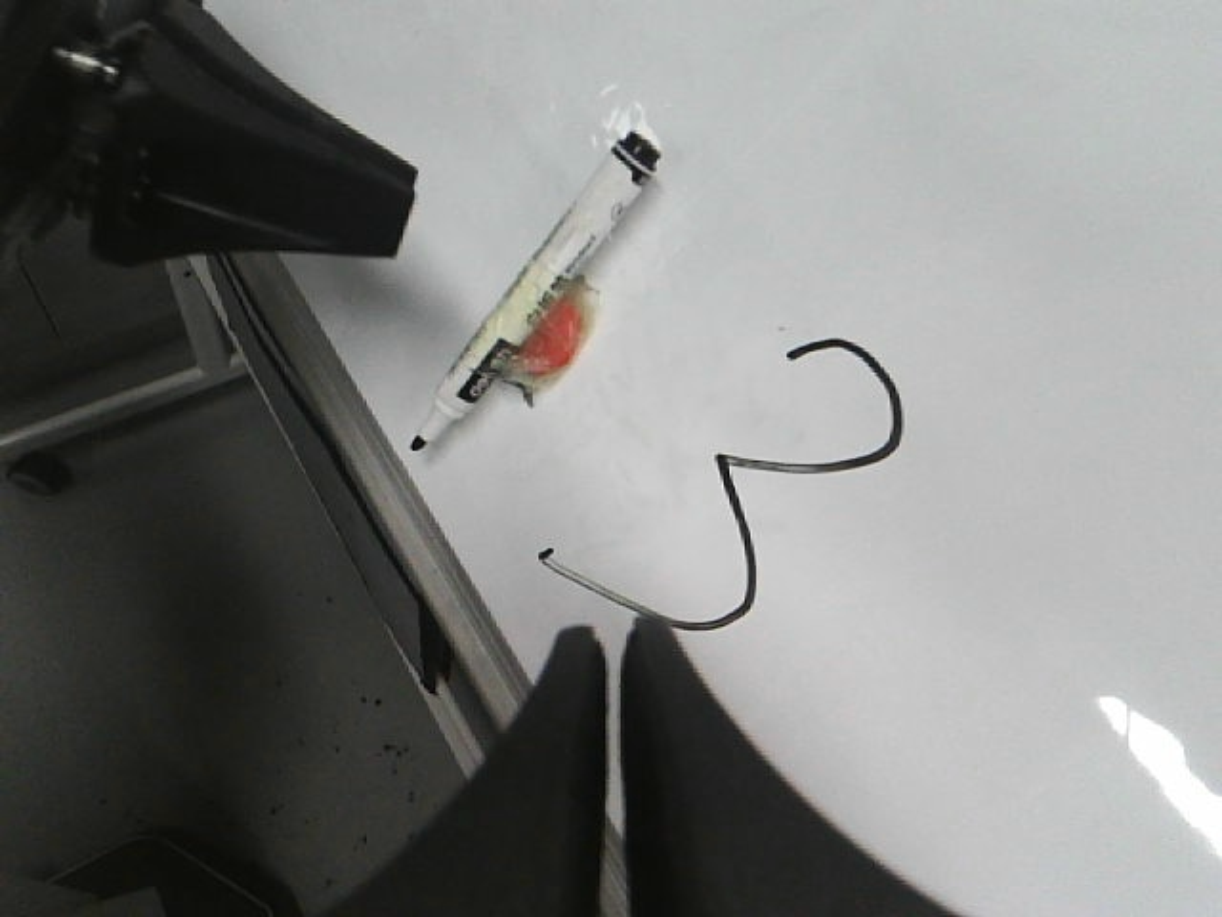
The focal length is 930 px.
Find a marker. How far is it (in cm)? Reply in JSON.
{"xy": [631, 163], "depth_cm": 30.1}
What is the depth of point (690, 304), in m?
0.311
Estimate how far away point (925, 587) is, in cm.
27.0
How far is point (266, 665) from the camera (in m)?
1.220
